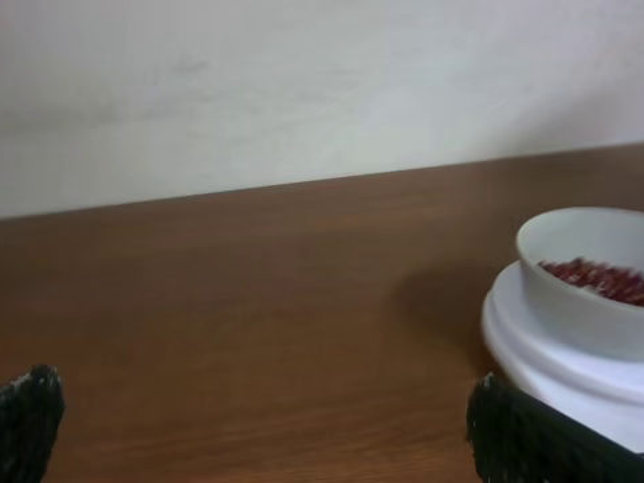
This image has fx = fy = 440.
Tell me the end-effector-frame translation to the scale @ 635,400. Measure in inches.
right 8.0 inches, down 4.4 inches and forward 4.2 inches

